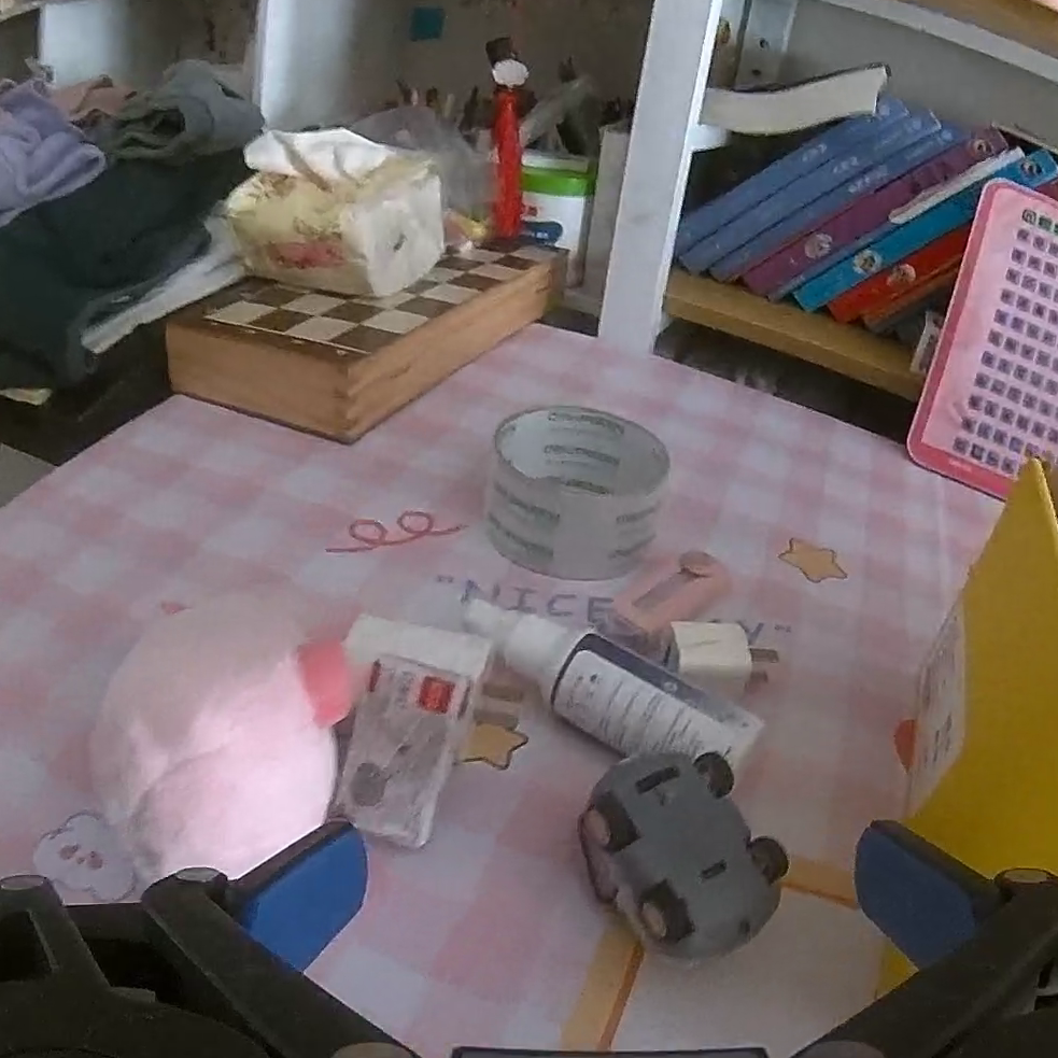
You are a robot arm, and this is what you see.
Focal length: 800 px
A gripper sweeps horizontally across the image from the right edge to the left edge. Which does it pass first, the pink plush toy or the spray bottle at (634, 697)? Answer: the spray bottle
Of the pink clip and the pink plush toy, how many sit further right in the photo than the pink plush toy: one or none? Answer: one
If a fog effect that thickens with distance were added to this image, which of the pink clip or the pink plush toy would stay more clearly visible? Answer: the pink plush toy
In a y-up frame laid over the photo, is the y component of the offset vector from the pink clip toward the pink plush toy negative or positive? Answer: negative
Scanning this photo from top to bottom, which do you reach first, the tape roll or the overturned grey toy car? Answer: the tape roll
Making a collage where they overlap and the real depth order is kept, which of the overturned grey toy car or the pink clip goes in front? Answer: the overturned grey toy car
